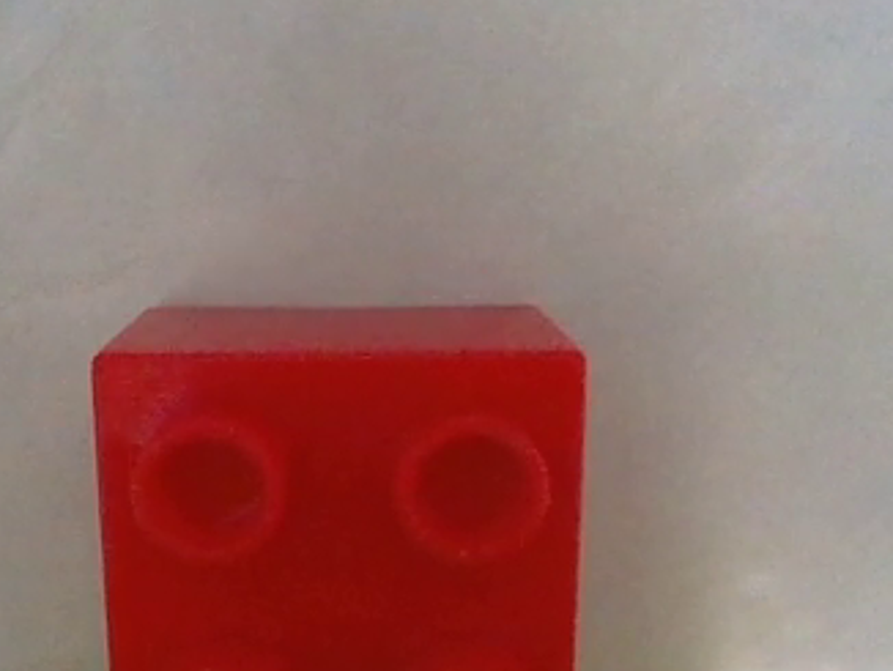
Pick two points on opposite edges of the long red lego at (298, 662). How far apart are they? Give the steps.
Actual span ~ 3.0 cm
Edge pixels: (113, 662), (571, 662)
Span in the image = 571 - 113 = 458 px
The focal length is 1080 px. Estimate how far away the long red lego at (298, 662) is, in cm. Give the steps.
Depth = focal length * actual span / span in the image = 1080 * 3.0 / 458 = 7.1 cm
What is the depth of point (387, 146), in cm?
8.4
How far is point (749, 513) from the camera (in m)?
0.089
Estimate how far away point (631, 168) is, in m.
0.083
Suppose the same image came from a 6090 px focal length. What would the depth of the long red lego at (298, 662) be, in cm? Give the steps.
Depth = focal length * actual span / span in the image = 6090 * 3.0 / 458 = 39.9 cm
